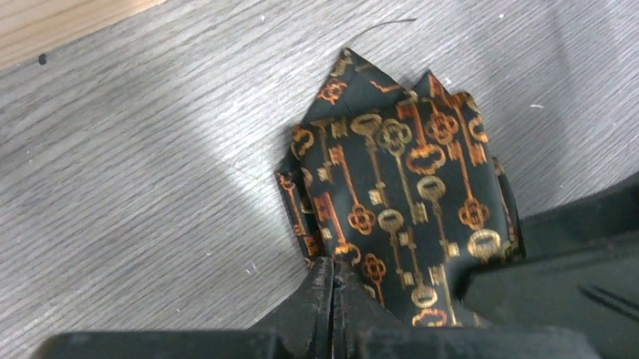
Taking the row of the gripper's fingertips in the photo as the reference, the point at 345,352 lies below it.
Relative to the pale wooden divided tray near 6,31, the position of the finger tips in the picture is lower.
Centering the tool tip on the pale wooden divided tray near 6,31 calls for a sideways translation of 8.9 cm left.
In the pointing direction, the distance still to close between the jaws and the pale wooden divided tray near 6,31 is 2.7 cm.
